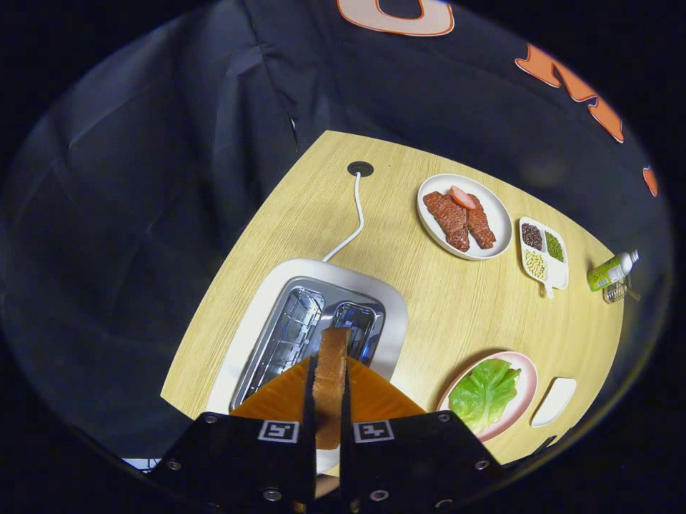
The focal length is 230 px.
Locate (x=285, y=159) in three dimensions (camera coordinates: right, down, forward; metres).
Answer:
(-0.211, -0.424, 0.794)

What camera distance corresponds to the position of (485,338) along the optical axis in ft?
1.007

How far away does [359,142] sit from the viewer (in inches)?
21.21

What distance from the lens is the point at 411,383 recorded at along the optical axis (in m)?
0.279

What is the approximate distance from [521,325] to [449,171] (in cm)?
41.3

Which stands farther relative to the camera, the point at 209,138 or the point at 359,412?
the point at 209,138

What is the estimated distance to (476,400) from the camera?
9.19 inches

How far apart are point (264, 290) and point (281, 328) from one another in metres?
0.040

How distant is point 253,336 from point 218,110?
0.726 metres

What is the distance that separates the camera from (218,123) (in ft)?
1.715

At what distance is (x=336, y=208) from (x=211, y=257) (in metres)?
0.545

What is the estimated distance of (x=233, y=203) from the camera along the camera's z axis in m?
0.737

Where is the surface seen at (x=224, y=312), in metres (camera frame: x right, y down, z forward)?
(-0.189, 0.101, 0.332)

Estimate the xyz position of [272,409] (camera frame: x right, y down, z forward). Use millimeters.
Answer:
(-29, 74, 76)

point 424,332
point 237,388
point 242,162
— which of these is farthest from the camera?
point 242,162

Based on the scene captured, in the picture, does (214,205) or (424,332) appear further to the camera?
(214,205)

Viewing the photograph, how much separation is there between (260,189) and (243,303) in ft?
2.093

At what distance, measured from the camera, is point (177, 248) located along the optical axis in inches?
22.69

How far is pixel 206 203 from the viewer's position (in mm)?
650

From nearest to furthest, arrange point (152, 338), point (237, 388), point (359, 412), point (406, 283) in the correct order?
point (359, 412), point (237, 388), point (406, 283), point (152, 338)

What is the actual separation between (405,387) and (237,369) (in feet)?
0.777

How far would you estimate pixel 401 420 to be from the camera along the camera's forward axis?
0.064 m

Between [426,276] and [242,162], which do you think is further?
[242,162]
